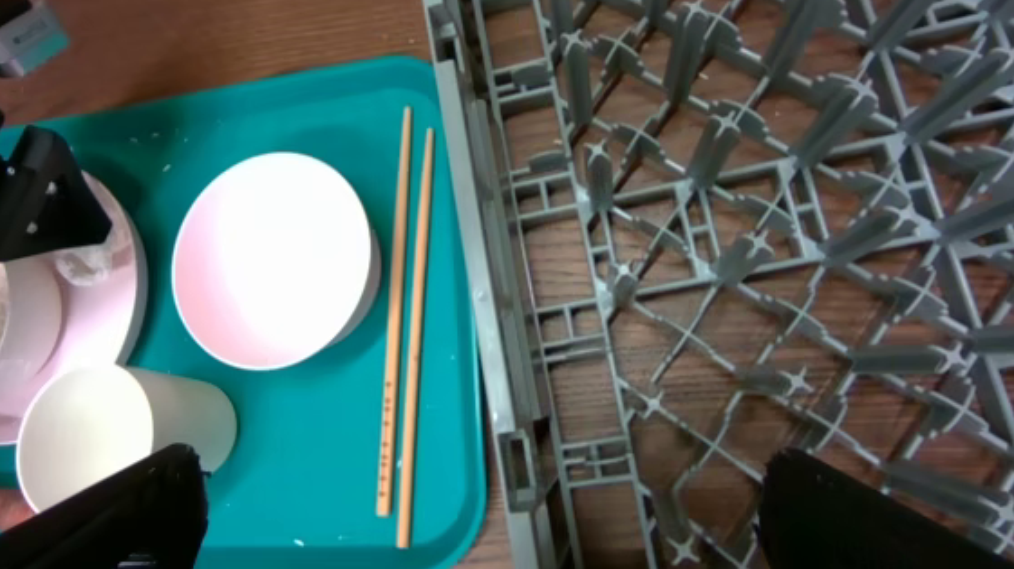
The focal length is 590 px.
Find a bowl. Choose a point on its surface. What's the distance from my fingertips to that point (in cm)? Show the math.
Where the fingertips would meet: pixel (479, 478), depth ≈ 9.5 cm
Bowl: pixel (275, 253), depth ≈ 35.9 cm
Ahead = object depth - fingertip depth = 35.9 - 9.5 = 26.4 cm
Right of the fingertips ≈ -12.5 cm
Down from the fingertips ≈ -4.0 cm
Straight-line distance = sqrt(ahead^2 + right^2 + down^2) = sqrt(26.4^2 + (-12.5)^2 + (-4.0)^2) = 29.5 cm
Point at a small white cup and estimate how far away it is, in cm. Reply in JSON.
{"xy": [111, 412], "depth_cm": 28.4}
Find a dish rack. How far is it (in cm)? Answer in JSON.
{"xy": [752, 118], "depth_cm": 29.5}
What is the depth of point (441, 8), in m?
0.267
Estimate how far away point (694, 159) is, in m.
0.283
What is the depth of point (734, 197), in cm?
29.8
